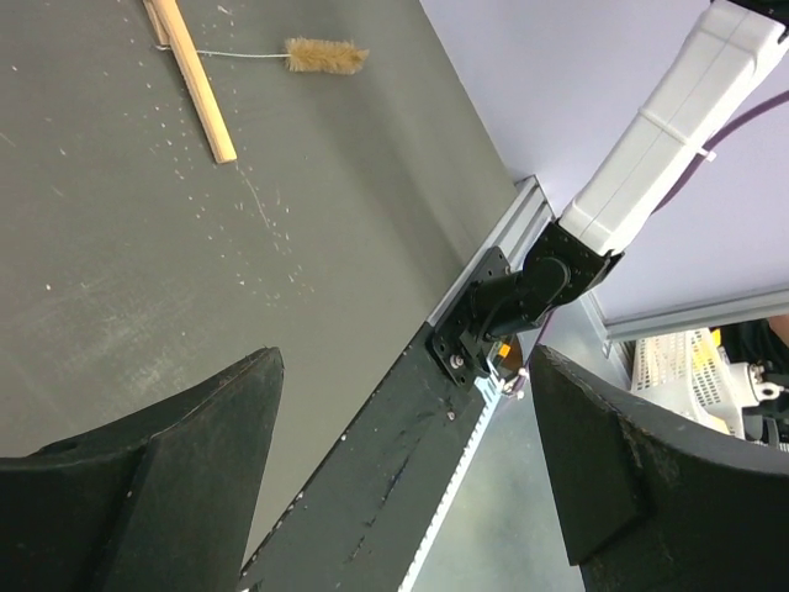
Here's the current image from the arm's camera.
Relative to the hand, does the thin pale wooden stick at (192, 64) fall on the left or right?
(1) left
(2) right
(1) left
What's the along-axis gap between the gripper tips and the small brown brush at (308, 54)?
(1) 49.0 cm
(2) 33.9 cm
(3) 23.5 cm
(2) 33.9 cm
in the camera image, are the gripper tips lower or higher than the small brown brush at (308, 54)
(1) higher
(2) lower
(2) lower
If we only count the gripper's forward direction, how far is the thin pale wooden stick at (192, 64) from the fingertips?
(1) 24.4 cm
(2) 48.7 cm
(1) 24.4 cm
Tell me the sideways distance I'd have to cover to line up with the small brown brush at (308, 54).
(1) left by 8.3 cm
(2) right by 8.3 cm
(1) left by 8.3 cm
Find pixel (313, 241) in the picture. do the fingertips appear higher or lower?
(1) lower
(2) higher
(1) lower
